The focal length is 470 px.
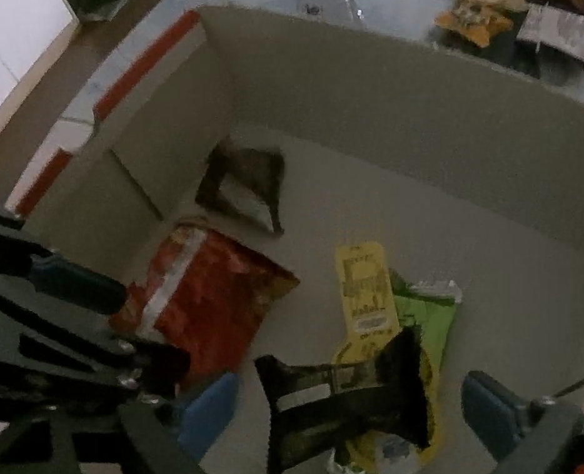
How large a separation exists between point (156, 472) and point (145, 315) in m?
0.203

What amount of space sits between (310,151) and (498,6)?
0.211 meters

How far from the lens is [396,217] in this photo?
283 mm

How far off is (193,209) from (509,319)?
218mm

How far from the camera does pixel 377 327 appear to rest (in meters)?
0.221

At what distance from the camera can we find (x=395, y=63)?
220 mm

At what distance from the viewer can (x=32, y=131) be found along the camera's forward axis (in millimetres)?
1621

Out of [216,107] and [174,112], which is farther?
[216,107]

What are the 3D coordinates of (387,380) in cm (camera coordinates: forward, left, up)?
(18.1, -3.9, -5.9)

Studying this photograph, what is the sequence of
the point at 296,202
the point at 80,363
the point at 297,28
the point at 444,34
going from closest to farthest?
the point at 80,363, the point at 297,28, the point at 296,202, the point at 444,34

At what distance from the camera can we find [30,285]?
0.172 metres

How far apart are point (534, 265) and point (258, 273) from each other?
0.527 ft

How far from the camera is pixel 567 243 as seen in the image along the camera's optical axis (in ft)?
0.803

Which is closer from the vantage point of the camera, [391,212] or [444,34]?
[391,212]

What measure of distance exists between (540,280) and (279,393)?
16.4 centimetres

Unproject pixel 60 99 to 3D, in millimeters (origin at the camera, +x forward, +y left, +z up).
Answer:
(1666, 945, 561)

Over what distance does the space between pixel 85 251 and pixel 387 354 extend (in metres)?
0.192

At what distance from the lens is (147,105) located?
26.3 cm

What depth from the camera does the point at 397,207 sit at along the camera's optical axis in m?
0.285

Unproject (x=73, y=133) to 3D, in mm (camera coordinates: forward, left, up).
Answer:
(400, 208, 99)

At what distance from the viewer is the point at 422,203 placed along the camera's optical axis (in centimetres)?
28.2

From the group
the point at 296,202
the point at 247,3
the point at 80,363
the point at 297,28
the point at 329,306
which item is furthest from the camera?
the point at 247,3

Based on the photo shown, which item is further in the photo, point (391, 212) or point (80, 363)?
point (391, 212)
